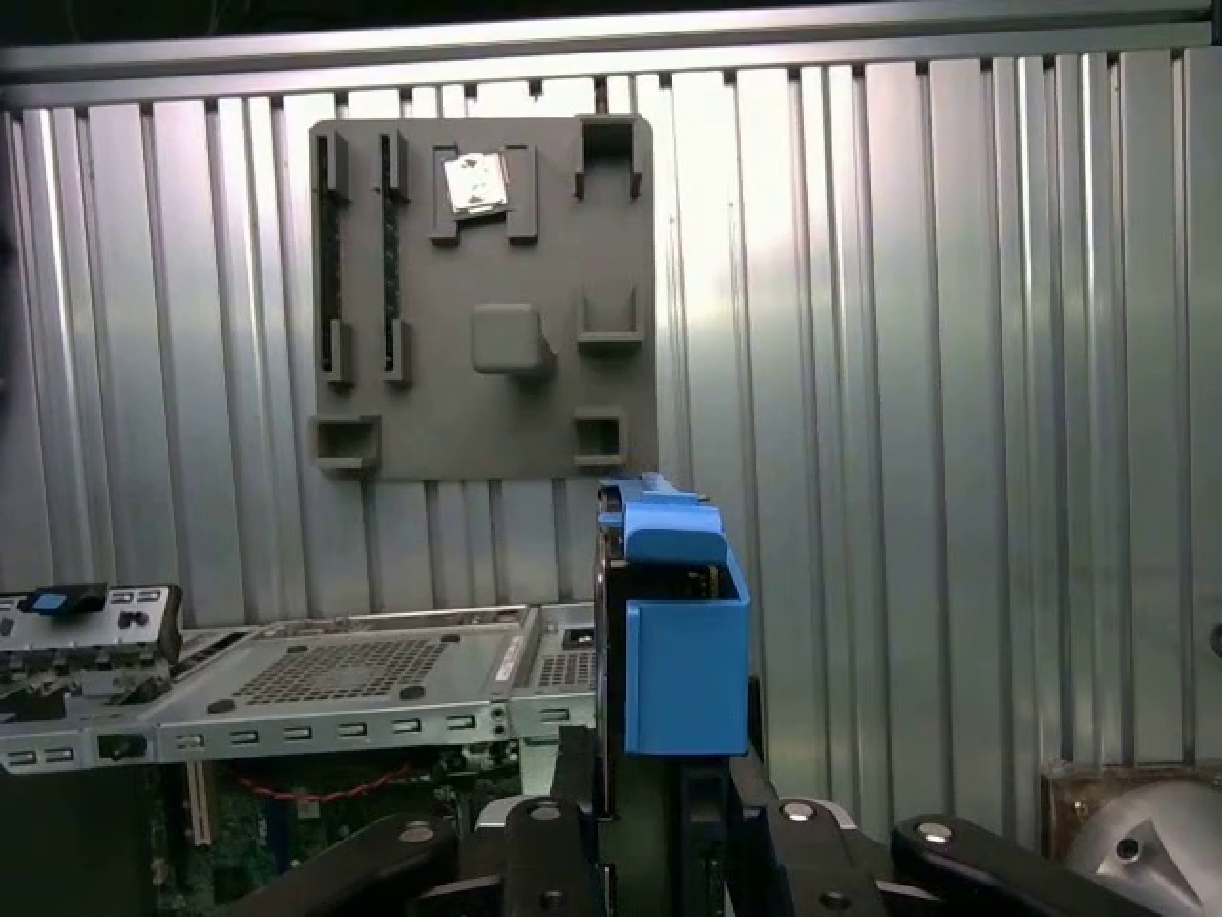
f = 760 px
Operator: width of the grey parts holder in mm? Tell me briefly.
Robot: Best guess: 200 millimetres.
Operator: How far does the grey parts holder lie from the point of view of this shot in mm? Tell me briefly.
Robot: I'd say 456 millimetres.
